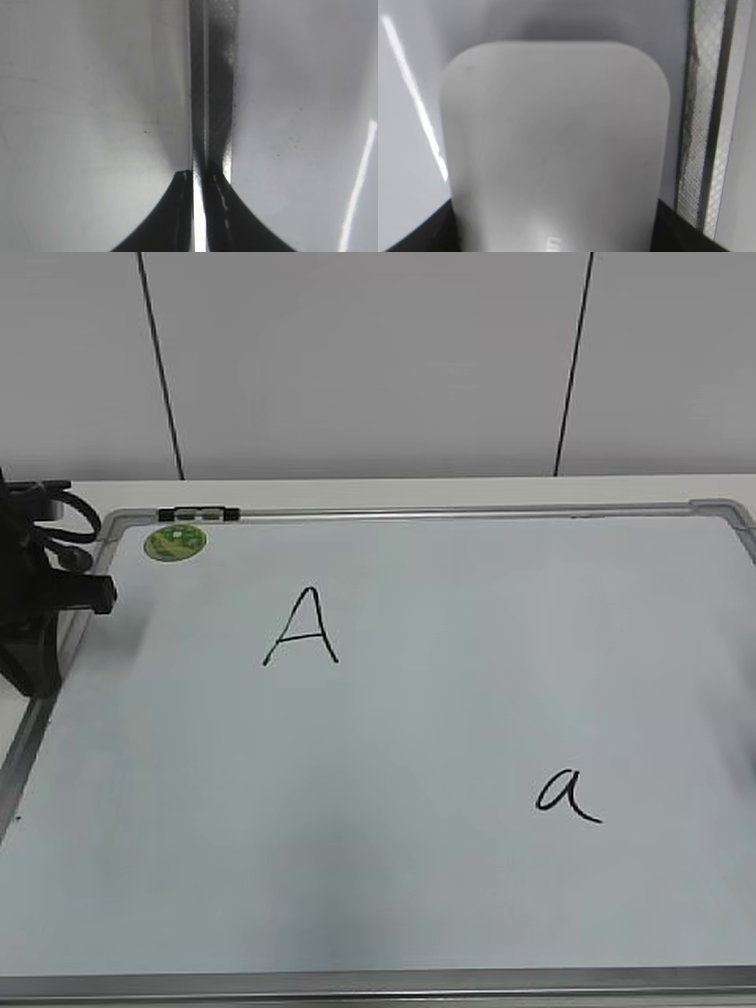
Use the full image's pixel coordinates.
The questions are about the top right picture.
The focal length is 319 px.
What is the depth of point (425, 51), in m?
0.127
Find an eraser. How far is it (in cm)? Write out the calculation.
Location: (554, 176)
Edge pixels: (449, 177), (661, 177)
Apparent size = 661 - 449 = 212 px
Real size: about 6.0 cm
Distance = focal length * real size / apparent size = 319 * 6.0 / 212 = 9.0 cm
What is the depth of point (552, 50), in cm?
7.6
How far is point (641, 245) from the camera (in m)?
0.098
